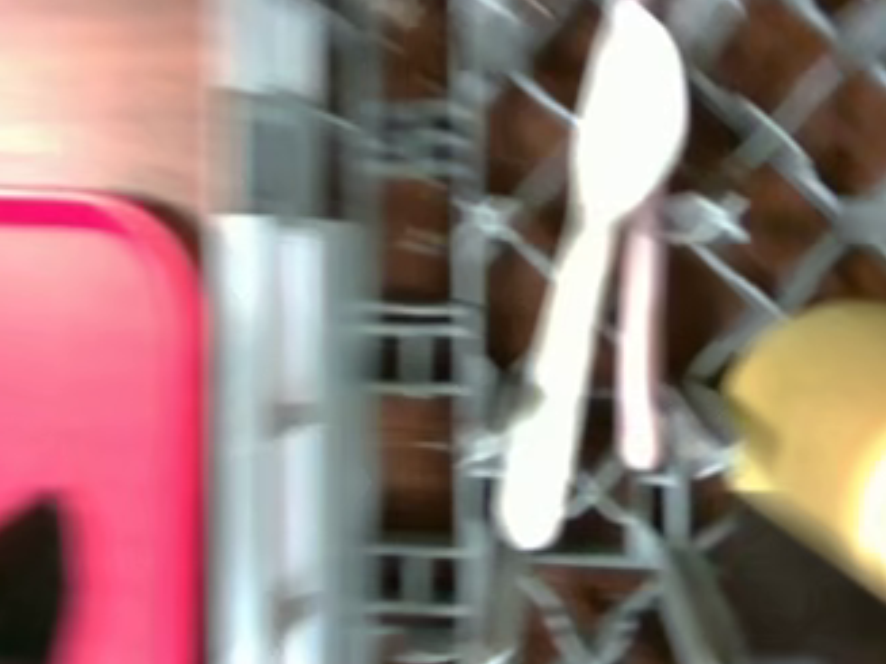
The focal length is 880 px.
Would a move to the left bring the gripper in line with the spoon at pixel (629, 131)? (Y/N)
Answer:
N
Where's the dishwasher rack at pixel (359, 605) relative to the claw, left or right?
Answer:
left
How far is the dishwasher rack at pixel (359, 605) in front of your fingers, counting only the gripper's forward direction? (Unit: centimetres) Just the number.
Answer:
12.8
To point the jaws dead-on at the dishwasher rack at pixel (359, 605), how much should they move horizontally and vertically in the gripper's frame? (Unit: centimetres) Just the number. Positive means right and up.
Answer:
(-1.2, -15.8)
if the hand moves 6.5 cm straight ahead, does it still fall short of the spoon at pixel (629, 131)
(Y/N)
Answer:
Y
